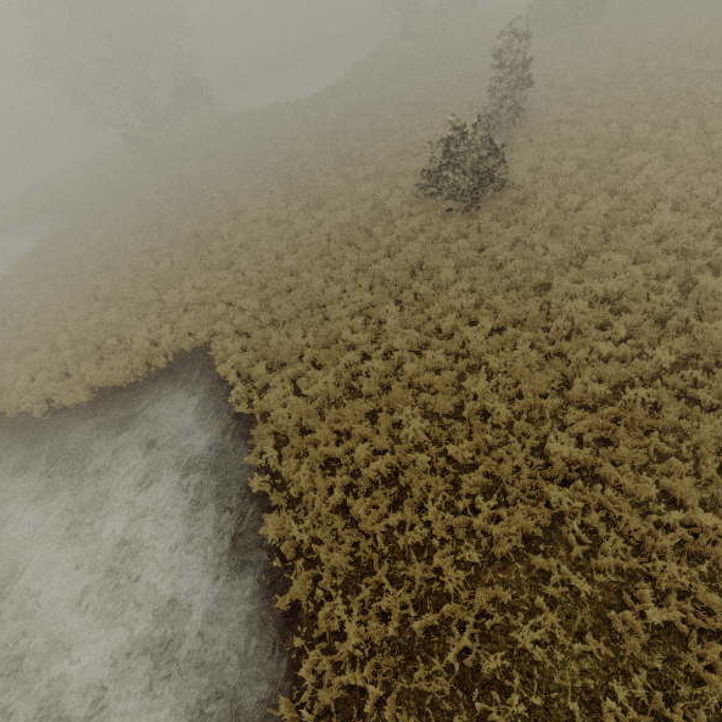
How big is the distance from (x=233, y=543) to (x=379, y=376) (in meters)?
5.06

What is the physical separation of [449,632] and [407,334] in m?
6.39

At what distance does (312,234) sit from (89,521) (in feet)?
41.3

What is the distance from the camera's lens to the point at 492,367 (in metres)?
9.34

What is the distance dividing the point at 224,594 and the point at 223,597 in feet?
0.14

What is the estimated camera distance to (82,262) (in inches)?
892

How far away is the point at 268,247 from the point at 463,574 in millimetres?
14715

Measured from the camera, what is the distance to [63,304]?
18.5m

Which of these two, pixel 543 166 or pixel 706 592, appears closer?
pixel 706 592

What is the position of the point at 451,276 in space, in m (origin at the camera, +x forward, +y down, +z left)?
(11.83, -2.58, -2.74)

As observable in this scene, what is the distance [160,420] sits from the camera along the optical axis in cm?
1180

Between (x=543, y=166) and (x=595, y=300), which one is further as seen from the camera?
(x=543, y=166)

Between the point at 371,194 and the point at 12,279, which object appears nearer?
the point at 371,194

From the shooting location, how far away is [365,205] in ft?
54.7

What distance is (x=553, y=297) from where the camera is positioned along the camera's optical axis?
10347 millimetres

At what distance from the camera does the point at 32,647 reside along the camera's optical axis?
8328 millimetres

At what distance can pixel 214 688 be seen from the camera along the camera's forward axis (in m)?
6.83

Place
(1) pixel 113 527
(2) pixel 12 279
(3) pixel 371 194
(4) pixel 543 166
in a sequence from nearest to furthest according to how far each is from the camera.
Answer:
1. (1) pixel 113 527
2. (4) pixel 543 166
3. (3) pixel 371 194
4. (2) pixel 12 279

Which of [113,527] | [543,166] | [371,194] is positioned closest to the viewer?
[113,527]

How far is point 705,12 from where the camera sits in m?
21.5

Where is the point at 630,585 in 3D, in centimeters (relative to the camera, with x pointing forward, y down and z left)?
(614, 342, -412)
